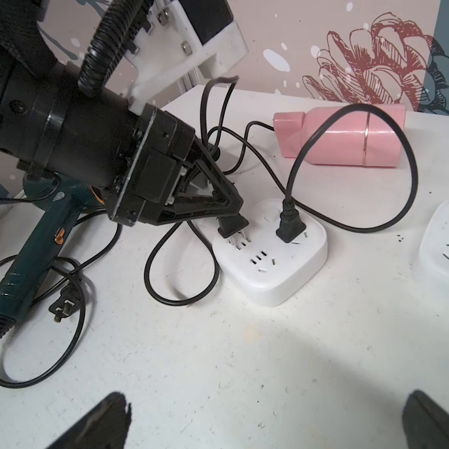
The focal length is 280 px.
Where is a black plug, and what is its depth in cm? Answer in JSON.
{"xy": [291, 225], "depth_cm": 26.1}
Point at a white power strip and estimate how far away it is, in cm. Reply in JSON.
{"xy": [269, 267], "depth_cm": 25.4}
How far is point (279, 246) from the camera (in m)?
0.267
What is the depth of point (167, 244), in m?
0.343
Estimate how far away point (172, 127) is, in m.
0.156
